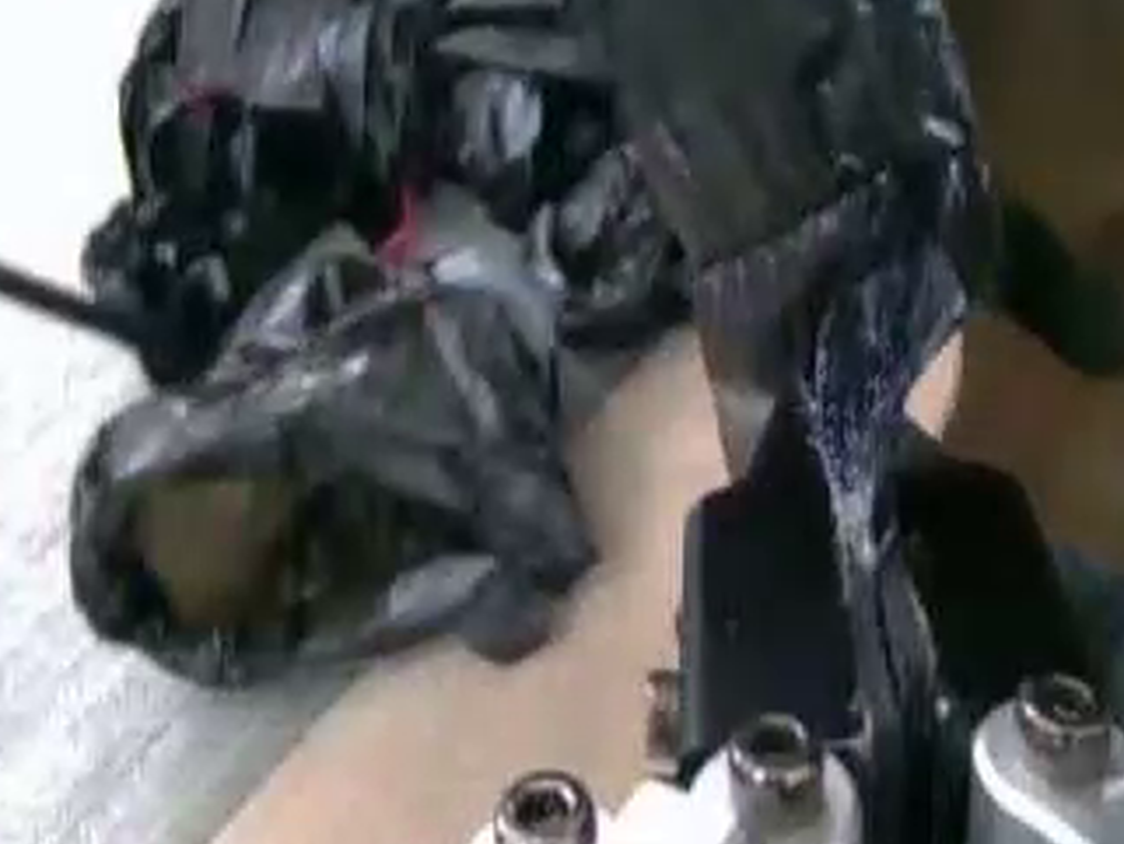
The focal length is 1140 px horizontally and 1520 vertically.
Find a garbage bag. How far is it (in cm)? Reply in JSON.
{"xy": [271, 534], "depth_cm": 83.9}
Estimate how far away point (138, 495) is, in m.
0.710
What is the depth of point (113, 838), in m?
0.795
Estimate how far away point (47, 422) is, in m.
1.048
